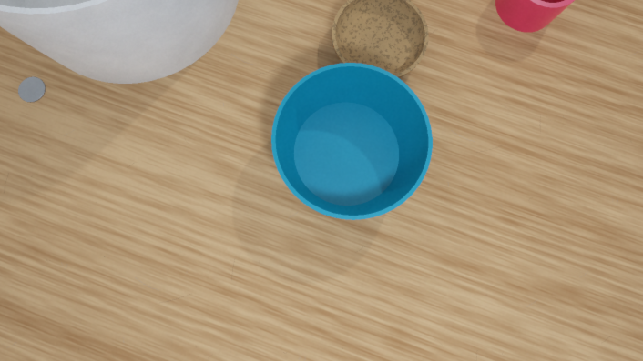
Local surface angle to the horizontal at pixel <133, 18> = 89 deg
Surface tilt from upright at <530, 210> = 90 deg
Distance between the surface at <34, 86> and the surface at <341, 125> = 28.1 cm
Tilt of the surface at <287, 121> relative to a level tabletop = 78 deg
